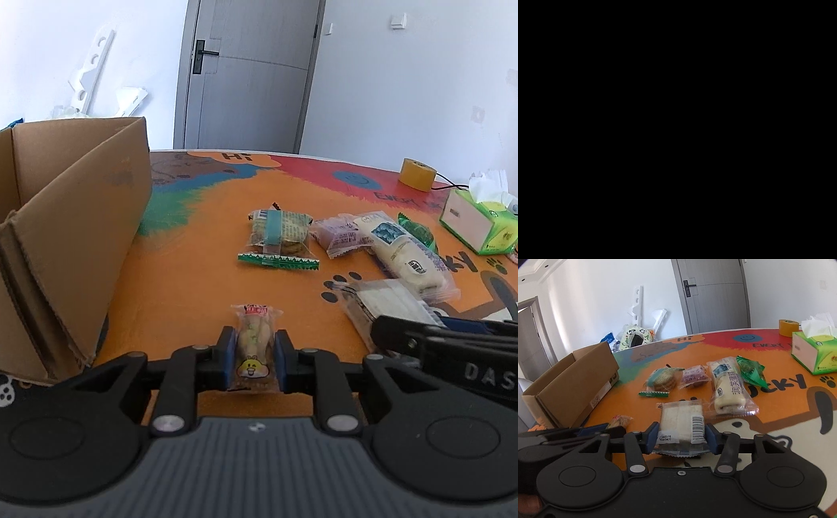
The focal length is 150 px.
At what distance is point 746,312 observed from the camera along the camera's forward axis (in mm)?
1602

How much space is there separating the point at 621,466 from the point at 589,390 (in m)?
0.158

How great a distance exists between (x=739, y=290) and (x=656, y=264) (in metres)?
1.076

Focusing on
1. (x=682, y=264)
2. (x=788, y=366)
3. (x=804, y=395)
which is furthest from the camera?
(x=682, y=264)

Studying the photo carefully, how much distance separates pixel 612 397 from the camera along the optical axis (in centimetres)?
27.7

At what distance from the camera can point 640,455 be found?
0.068m

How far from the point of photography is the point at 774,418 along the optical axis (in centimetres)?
15.7

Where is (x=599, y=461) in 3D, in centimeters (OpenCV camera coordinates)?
(-3.8, 3.3, 5.6)

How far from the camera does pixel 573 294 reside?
1.465 meters

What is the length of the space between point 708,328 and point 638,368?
1.665 m

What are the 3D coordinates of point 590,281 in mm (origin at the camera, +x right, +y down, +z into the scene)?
(-1288, -1549, 1391)

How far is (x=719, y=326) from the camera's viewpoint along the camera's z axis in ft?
5.766

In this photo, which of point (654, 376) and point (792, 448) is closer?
point (792, 448)

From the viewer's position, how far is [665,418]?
0.458ft

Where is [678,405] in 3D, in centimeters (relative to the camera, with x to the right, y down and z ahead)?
(-0.3, 1.5, 15.2)

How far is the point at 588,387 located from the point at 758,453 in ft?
0.883

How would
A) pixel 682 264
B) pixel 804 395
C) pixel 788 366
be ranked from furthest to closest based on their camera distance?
pixel 682 264
pixel 788 366
pixel 804 395

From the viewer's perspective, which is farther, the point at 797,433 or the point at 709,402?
the point at 709,402

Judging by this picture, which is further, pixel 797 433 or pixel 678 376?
pixel 678 376

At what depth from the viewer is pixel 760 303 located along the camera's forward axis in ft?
3.946

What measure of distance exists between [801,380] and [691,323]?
1.775 metres

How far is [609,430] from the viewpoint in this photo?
0.165 m
